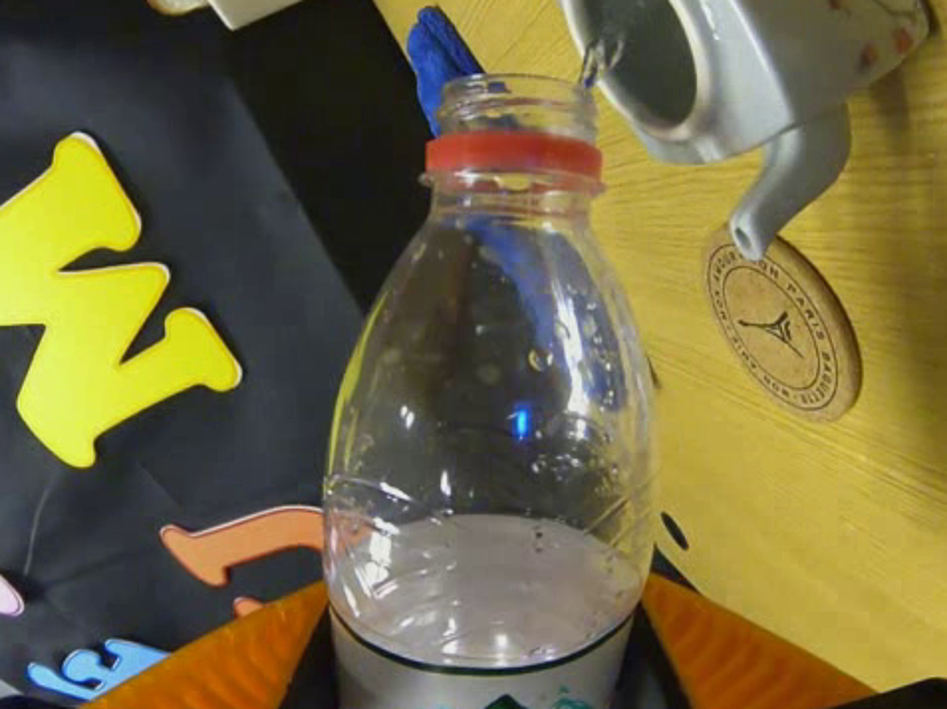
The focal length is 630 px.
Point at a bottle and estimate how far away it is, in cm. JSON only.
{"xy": [493, 451], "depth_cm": 9.0}
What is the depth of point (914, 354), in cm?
18.3
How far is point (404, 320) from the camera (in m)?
0.10
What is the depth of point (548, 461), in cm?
9.1
